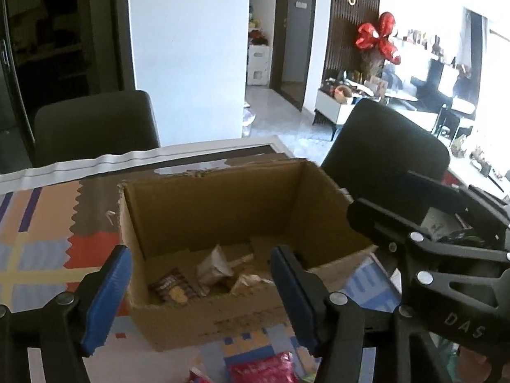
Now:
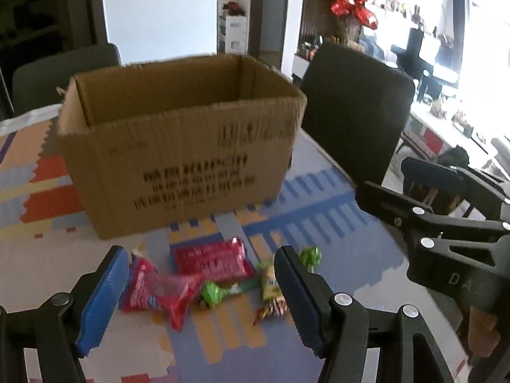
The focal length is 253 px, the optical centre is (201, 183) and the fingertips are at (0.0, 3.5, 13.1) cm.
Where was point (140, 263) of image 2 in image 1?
out of view
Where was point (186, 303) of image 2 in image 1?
out of view
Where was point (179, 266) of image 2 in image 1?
out of view
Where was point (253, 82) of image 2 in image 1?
[318, 194]
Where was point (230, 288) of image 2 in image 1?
out of view
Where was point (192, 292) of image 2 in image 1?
out of view
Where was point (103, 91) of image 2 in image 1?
[155, 202]
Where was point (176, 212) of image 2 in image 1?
[229, 324]
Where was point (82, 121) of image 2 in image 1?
[133, 236]
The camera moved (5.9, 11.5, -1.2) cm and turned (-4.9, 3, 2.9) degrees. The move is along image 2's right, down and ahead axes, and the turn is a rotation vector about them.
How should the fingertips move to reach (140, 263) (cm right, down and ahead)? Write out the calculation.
Same point in image 1: out of view, so can't triangulate
Estimated depth ≈ 23.2 cm
Right of the camera ≈ -5.9 cm
Down from the camera ≈ 7.7 cm
Offset = (right, down, depth) - fingertips = (-5.9, 7.7, 23.2) - (0.0, 3.5, 13.1) = (-5.9, 4.2, 10.1) cm
Between the fingers? no
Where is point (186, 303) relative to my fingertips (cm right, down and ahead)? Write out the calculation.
Same point in image 1: out of view, so can't triangulate
Estimated depth ≈ 20.2 cm
Right of the camera ≈ -1.3 cm
Down from the camera ≈ 10.4 cm
Offset = (right, down, depth) - fingertips = (-1.3, 10.4, 20.2) - (0.0, 3.5, 13.1) = (-1.3, 6.9, 7.1) cm
Between the fingers? no
